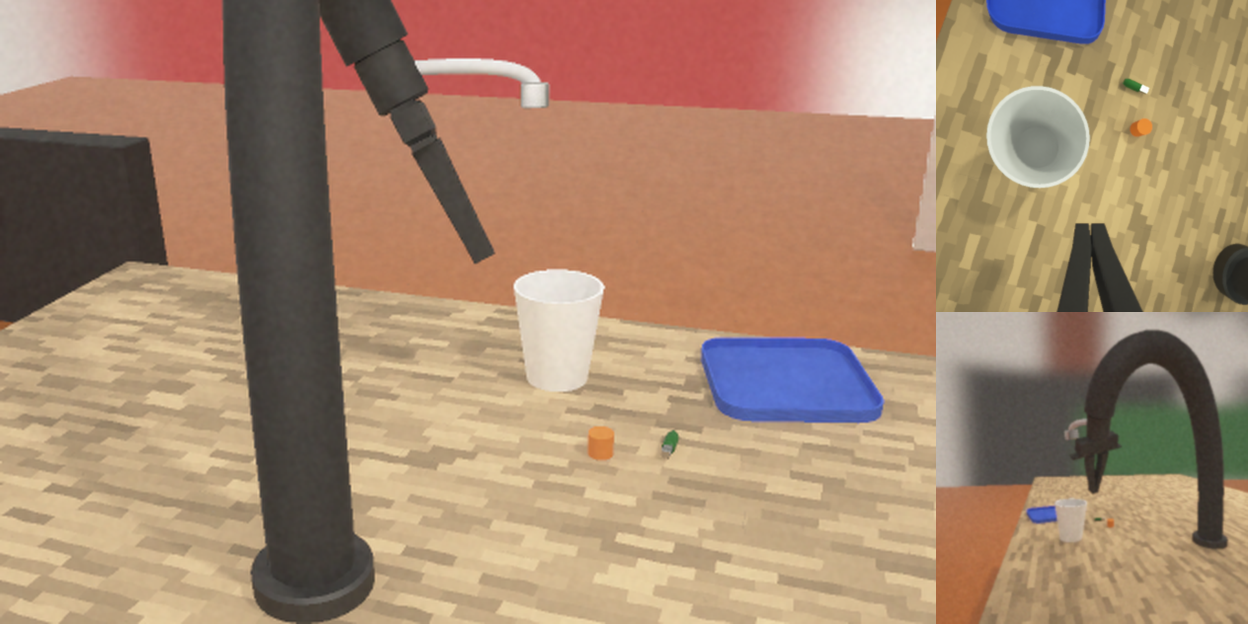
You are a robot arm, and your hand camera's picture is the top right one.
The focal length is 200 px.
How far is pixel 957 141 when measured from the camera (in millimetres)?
237

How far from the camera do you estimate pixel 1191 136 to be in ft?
1.122

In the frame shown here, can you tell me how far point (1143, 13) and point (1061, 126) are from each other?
9.33 inches

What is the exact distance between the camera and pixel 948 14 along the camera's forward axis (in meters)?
0.242

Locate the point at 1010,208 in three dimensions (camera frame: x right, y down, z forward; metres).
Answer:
(-0.113, 0.073, 0.253)

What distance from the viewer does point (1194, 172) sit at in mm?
341

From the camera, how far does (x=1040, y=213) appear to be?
26.4 cm

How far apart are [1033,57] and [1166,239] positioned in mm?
337

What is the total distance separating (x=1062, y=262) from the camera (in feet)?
0.888

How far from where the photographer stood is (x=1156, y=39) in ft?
1.088

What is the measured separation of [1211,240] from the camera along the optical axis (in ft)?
1.129

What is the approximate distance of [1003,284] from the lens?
0.804 feet

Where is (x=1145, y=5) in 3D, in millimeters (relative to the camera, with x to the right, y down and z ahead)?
(79, -232, 329)

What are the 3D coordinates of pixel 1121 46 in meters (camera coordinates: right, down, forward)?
(0.040, -0.164, 0.313)
